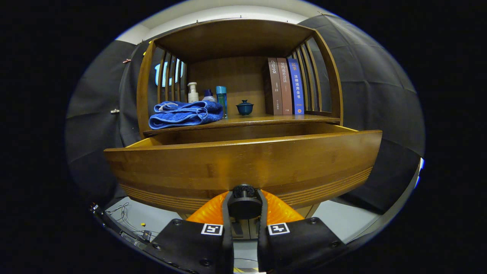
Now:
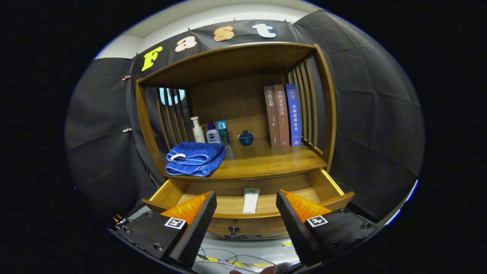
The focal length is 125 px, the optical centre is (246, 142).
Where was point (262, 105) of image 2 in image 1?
[262, 81]
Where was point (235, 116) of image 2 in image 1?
[234, 90]
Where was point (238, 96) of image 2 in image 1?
[238, 72]
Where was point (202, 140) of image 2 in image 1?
hidden
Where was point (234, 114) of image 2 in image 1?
[234, 88]
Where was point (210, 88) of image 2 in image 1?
[211, 63]
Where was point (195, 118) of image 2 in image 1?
[193, 84]
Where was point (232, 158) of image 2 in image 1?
[230, 119]
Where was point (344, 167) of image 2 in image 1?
hidden
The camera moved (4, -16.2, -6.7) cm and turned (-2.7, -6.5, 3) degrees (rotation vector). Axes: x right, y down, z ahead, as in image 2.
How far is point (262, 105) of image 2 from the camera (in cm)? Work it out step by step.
Match in image 1: (262, 81)
Lens distortion: too large to triangulate
Depth by eye ≈ 58.1 cm
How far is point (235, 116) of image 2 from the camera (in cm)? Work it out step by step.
Match in image 1: (234, 90)
Lens distortion: too large to triangulate
Depth by eye ≈ 60.6 cm
